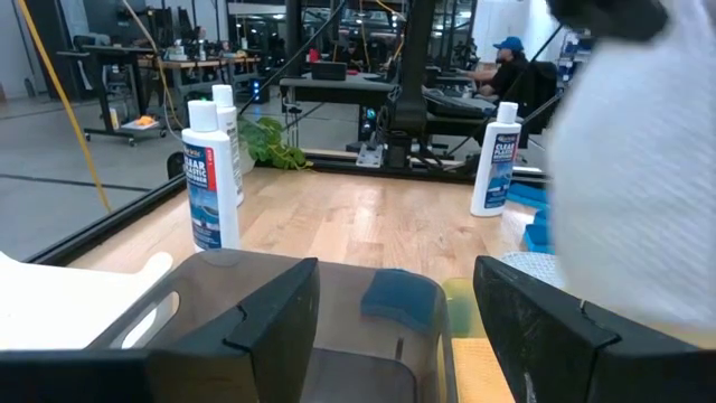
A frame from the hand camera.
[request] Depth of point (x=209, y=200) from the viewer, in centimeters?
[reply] Around 38.5 cm.
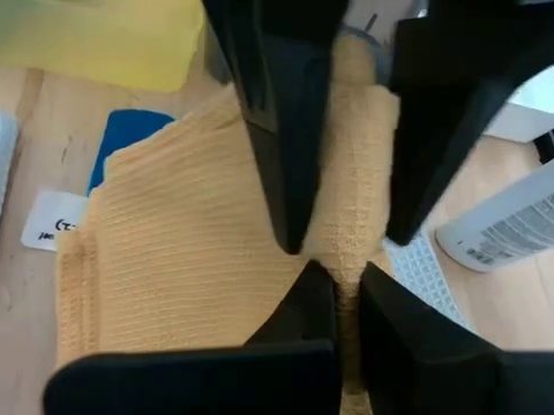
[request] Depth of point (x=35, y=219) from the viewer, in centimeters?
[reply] Around 23.2 cm.
